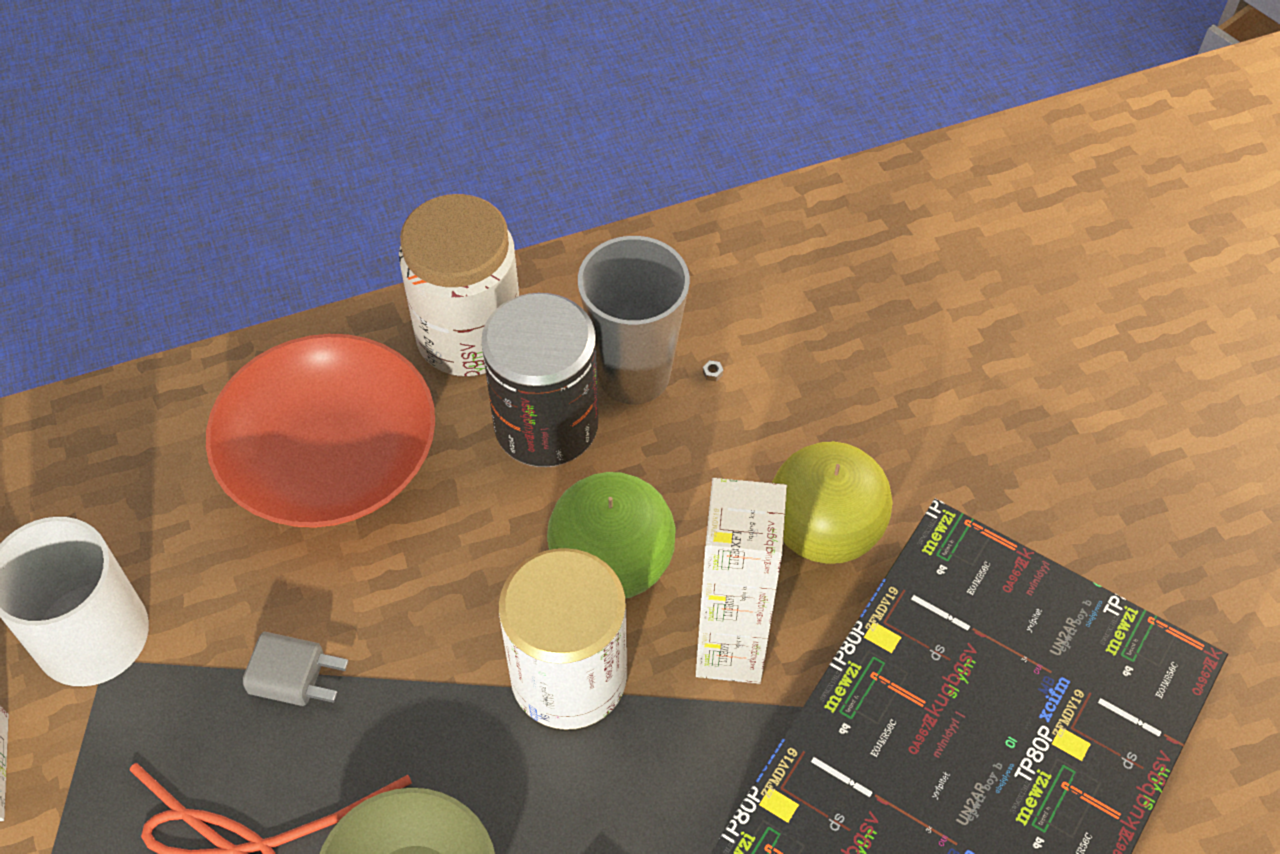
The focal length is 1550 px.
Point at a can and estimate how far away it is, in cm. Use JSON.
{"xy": [541, 378], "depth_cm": 99.2}
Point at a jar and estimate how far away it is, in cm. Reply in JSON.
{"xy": [456, 277], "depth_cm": 102.6}
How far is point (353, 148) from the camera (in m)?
2.14
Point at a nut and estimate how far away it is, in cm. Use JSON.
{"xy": [713, 375], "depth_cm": 111.7}
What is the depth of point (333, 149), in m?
2.14
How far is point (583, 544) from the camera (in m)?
0.97
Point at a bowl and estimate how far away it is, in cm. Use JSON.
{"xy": [320, 430], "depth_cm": 109.5}
